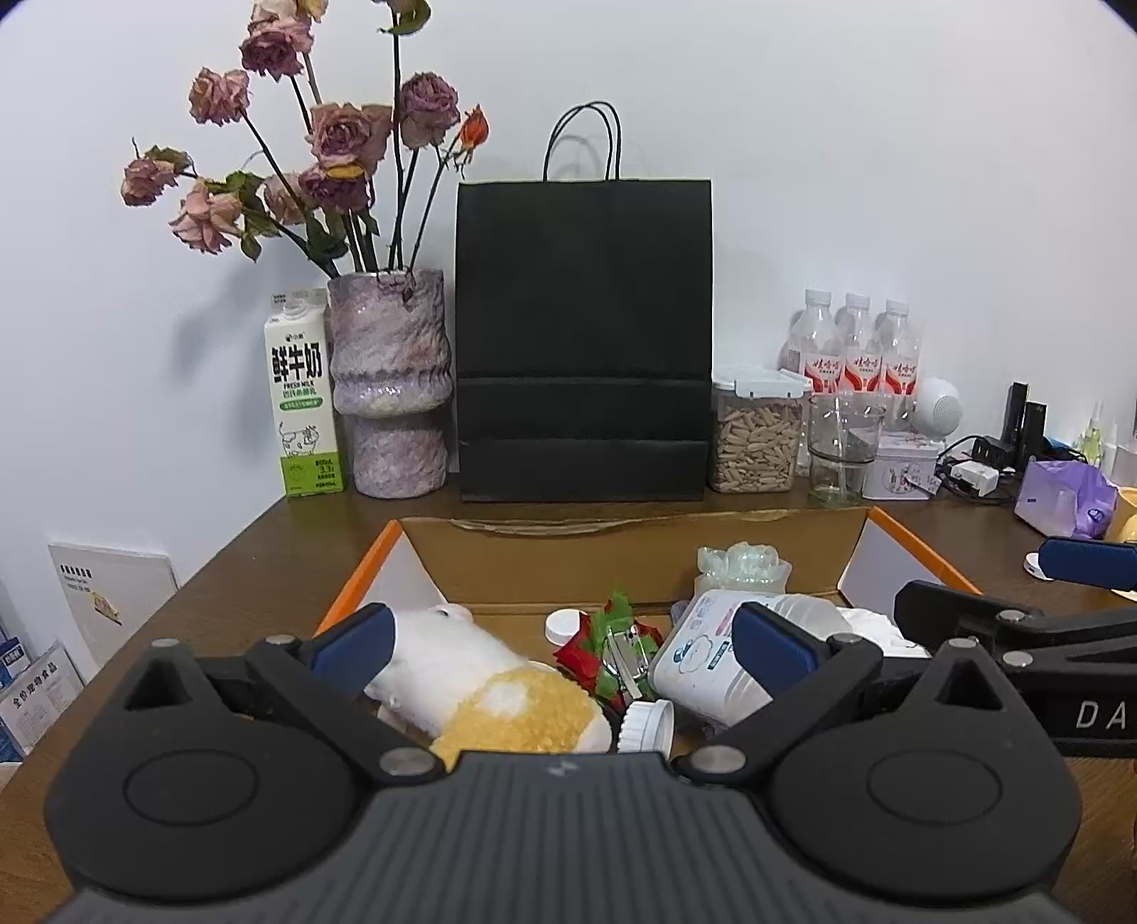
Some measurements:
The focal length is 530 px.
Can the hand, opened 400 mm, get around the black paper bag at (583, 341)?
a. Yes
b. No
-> a
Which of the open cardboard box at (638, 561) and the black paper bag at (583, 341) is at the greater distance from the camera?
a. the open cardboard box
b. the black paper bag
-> b
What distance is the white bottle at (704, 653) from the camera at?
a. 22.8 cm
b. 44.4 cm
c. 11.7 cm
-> a
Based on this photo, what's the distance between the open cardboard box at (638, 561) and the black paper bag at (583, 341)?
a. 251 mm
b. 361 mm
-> a
